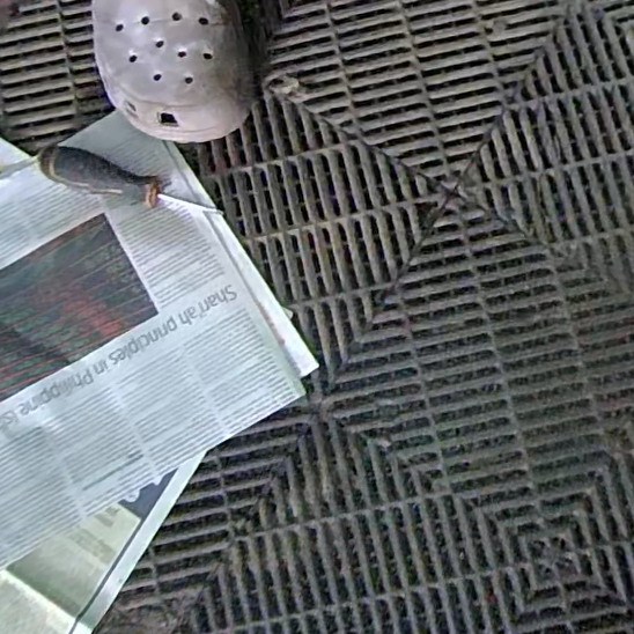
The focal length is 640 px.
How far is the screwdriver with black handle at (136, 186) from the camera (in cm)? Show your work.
Endpoints: (39, 152), (221, 213)
Actual size ≈ 15.2 cm
Apparent size = √((221 − 39)² + (213 − 152)²) = 192 px
Distance from the camera = focal length × actual size / apparent size = 640 × 15.2 / 192 = 50.7 cm
